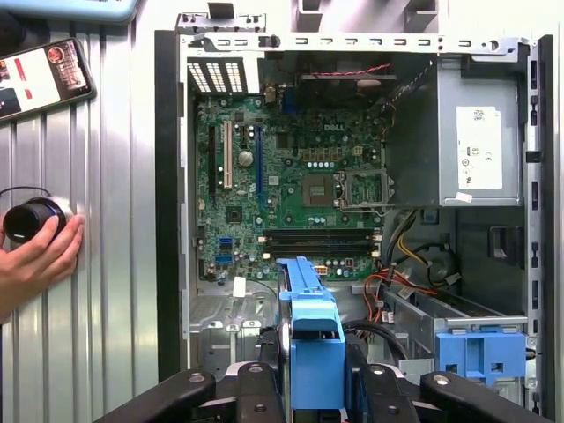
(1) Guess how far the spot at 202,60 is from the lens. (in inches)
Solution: 14.0 in
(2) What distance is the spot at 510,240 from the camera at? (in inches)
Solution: 12.9 in
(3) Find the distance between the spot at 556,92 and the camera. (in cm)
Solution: 31.5 cm
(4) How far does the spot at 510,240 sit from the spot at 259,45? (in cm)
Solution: 29.5 cm
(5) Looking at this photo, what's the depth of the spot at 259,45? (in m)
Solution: 0.305 m
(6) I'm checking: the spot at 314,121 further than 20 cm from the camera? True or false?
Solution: true
